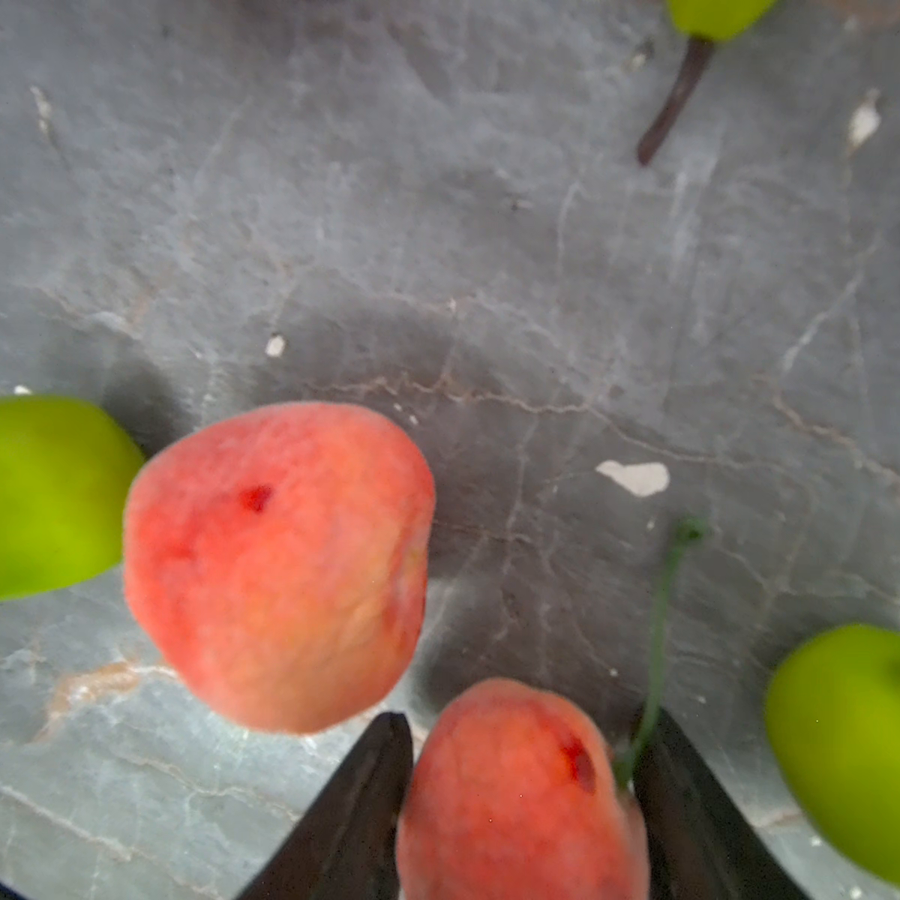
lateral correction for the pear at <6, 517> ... left
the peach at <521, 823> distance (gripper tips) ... 27 millimeters
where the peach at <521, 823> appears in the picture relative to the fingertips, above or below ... below
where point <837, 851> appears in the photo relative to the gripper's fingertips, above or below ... below
